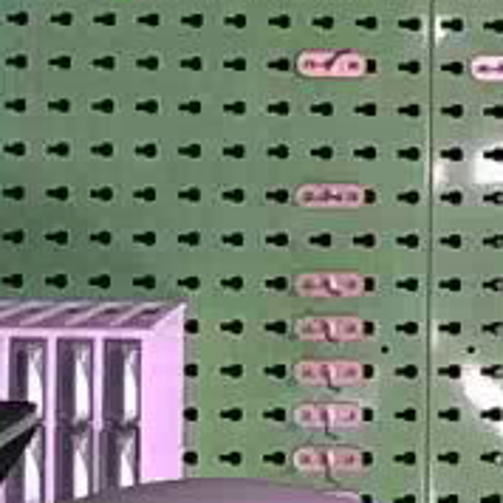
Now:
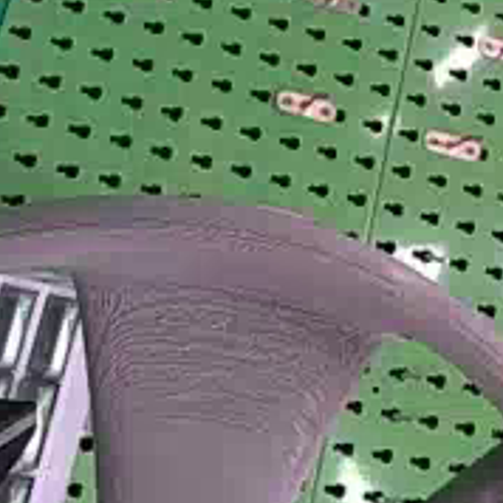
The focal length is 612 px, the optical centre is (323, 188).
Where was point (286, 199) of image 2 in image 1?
[332, 171]
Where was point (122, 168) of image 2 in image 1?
[154, 178]
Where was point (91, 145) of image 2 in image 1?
[117, 162]
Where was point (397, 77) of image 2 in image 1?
[425, 5]
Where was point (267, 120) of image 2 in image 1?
[292, 90]
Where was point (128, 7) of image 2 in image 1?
[117, 4]
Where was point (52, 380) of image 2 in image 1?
[130, 424]
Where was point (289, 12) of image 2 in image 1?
out of view
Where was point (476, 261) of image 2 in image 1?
out of view
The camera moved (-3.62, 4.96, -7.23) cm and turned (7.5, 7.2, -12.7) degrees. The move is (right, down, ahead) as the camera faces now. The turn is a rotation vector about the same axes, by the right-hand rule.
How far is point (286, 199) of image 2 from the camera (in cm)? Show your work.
Same point in image 1: (332, 171)
Lens distortion: small
With the camera's turn undone = (332, 171) rotated by (-7.5, -7.2, 12.7) degrees = (250, 245)
Shift in y = 245 − 199 = 46 px
Pixels from centre = 245 − 188 = 57 px
Depth = (focal length × move down − pixels from centre × move ahead) ÷ shift = (612 × 4.96 − 57 × (-7.23)) ÷ 46 = (3035.52 − (-412.11)) ÷ 46 = 3447.63 ÷ 46 = 74.9 cm
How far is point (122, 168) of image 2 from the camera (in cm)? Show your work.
Same point in image 1: (154, 178)
Lens distortion: small
With the camera's turn undone = (154, 178) rotated by (-7.5, -7.2, 12.7) degrees = (65, 212)
Shift in x = 65 − 122 = -57 px
Pixels from centre = 65 − 323 = -258 px
Depth = (focal length × move right − pixels from centre × move ahead) ÷ shift = (612 × (-3.62) − (-258) × (-7.23)) ÷ (-57) = (-2215.44 − 1865.34) ÷ (-57) = -4080.78 ÷ (-57) = 71.6 cm
